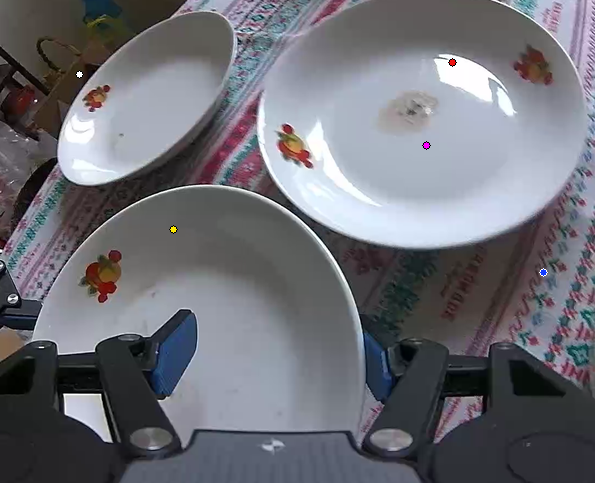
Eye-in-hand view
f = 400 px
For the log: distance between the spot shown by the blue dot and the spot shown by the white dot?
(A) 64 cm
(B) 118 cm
B
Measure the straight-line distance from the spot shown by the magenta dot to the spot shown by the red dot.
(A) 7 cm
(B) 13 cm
A
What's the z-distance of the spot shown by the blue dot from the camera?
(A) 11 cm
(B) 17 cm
B
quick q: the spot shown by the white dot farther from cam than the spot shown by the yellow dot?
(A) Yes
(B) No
A
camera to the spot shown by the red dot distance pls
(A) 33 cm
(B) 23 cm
B
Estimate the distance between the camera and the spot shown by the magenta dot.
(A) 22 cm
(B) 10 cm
A
